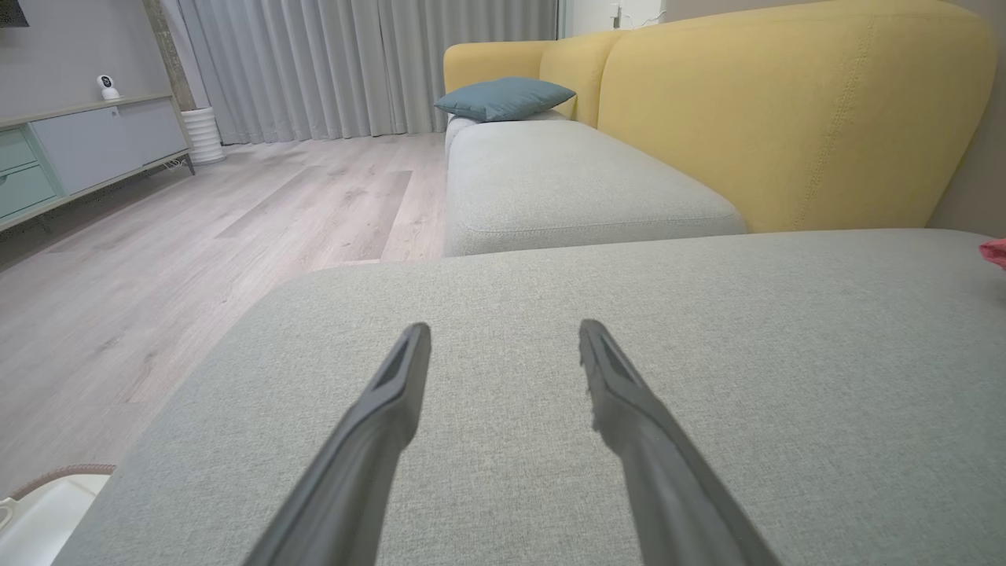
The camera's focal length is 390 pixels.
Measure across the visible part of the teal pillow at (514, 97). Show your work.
Real span ≈ 65.3 cm
Endpoints: (435, 103), (575, 94)
Span in pixels = √((575 − 435)² + (103 − 94)²) = 140 px
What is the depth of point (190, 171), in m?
2.524
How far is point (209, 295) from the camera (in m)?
1.164
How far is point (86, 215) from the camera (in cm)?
188.4
